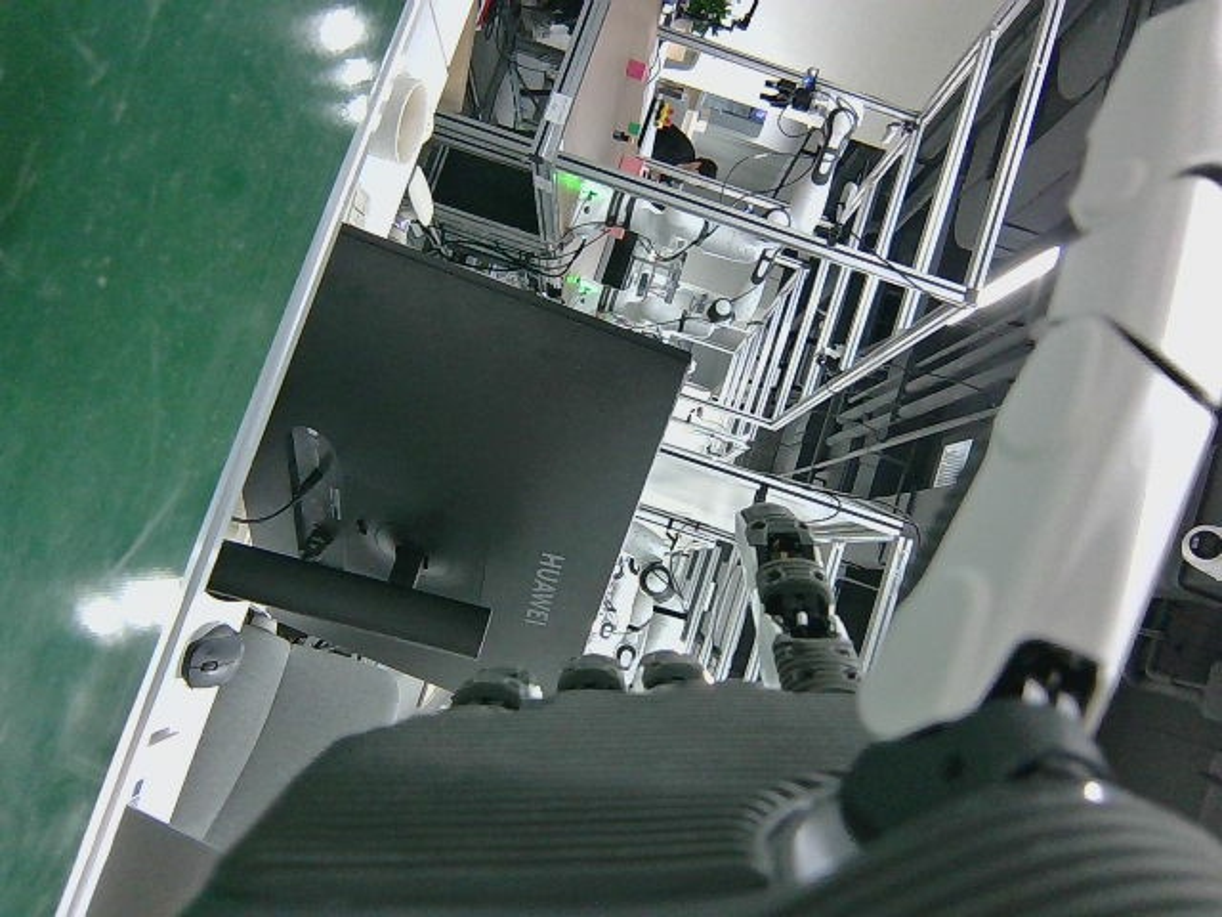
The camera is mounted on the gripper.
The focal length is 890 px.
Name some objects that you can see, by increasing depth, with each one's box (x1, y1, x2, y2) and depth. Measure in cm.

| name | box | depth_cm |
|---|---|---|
| gray office chair | [187, 684, 1222, 917] | 9.4 |
| black Huawei monitor | [244, 227, 689, 688] | 61.5 |

